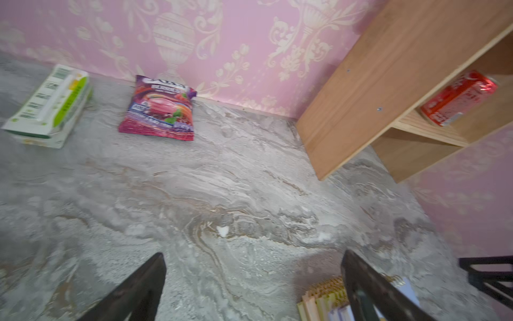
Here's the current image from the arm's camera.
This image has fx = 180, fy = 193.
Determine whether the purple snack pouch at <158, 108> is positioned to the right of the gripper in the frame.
no

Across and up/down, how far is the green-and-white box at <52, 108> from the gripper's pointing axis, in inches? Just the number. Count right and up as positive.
-11.4, 1.2

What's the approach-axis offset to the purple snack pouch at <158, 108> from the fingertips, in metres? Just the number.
0.291

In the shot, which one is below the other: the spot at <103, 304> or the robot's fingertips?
the spot at <103, 304>

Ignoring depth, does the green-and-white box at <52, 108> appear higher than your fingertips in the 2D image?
yes

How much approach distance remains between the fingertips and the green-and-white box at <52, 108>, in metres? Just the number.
0.197

